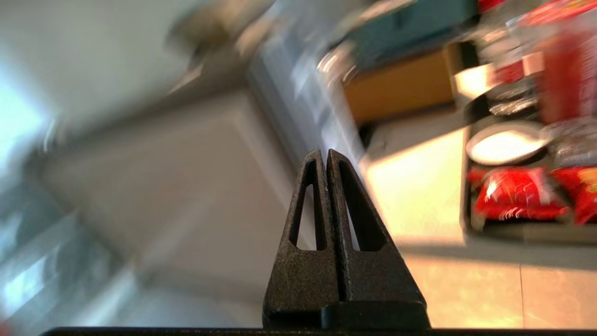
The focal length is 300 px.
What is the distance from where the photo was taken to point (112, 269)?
2.181 feet

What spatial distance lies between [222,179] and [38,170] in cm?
48.0

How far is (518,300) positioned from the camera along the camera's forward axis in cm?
108.6

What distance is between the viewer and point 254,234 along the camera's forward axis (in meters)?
0.353

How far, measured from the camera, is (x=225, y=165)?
0.309 metres

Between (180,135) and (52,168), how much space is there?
397 millimetres

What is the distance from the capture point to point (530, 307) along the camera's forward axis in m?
1.053

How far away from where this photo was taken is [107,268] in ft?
2.170

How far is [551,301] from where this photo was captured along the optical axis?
104.4cm

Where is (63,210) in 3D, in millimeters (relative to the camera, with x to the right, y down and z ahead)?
(-491, 89, 631)

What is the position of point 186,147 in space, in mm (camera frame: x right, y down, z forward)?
(-120, -22, 325)

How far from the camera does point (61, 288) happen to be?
1.959 ft

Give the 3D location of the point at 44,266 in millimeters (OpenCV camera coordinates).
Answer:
(-494, 191, 587)

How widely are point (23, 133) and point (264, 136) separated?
1.826 feet

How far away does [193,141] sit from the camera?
0.313 metres
